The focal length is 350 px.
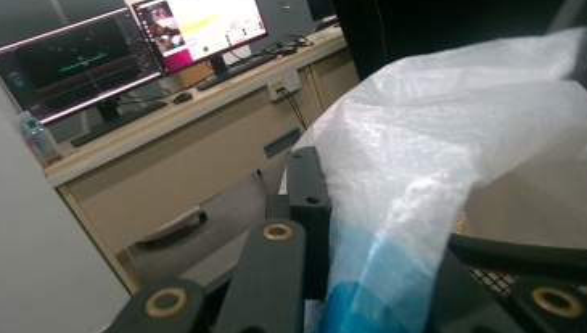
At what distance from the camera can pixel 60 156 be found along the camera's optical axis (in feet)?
4.26

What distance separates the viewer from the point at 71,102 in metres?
1.51

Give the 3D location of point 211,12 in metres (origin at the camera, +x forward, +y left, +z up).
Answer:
(1.696, 0.408, 0.768)

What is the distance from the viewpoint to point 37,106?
144.3 centimetres

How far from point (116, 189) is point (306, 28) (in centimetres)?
374.1

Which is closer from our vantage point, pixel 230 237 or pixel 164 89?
pixel 230 237

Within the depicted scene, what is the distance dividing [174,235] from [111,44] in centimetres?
107.1

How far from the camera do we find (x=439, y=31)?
4.464 feet

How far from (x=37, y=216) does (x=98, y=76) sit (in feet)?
2.25

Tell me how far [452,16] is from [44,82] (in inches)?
66.15

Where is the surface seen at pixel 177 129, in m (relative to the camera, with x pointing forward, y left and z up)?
(1.403, 0.472, 0.151)

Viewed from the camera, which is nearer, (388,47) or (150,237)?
(388,47)

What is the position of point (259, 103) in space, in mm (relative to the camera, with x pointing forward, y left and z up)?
(1573, 154, 285)

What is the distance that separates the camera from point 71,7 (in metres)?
1.69

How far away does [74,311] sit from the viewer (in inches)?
51.55

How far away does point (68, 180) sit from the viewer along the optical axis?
1.23 meters

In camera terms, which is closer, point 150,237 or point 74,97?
point 74,97

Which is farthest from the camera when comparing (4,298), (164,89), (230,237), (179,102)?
(164,89)

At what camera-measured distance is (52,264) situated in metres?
1.23

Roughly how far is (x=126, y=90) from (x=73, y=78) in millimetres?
221

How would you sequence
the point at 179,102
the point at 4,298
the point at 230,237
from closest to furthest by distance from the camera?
the point at 4,298 < the point at 179,102 < the point at 230,237

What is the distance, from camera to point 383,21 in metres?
1.39

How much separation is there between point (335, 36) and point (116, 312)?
1616mm
